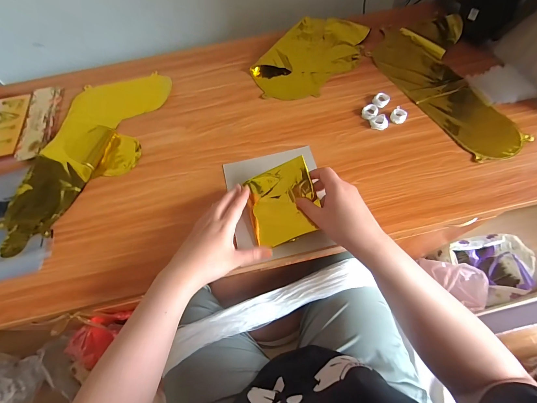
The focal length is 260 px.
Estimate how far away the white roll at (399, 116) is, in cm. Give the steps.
Endpoints: (403, 109), (393, 123)
Physical size ≈ 3.3 cm
Size in the image = √((403 - 393)² + (123 - 109)²) = 17 px
Distance = focal length × physical size / size in the image = 260 × 3.3 / 17 = 50.5 cm
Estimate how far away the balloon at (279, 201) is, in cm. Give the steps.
Endpoints: (269, 169), (293, 239)
Physical size ≈ 11.9 cm
Size in the image = √((293 - 269)² + (239 - 169)²) = 74 px
Distance = focal length × physical size / size in the image = 260 × 11.9 / 74 = 41.8 cm
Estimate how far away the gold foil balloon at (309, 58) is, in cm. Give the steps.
Endpoints: (263, 96), (356, 23)
Physical size ≈ 26.7 cm
Size in the image = √((356 - 263)² + (96 - 23)²) = 118 px
Distance = focal length × physical size / size in the image = 260 × 26.7 / 118 = 58.8 cm
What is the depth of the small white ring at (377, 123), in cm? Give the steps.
Endpoints: (371, 127), (387, 118)
Physical size ≈ 3.5 cm
Size in the image = √((387 - 371)² + (127 - 118)²) = 18 px
Distance = focal length × physical size / size in the image = 260 × 3.5 / 18 = 50.6 cm
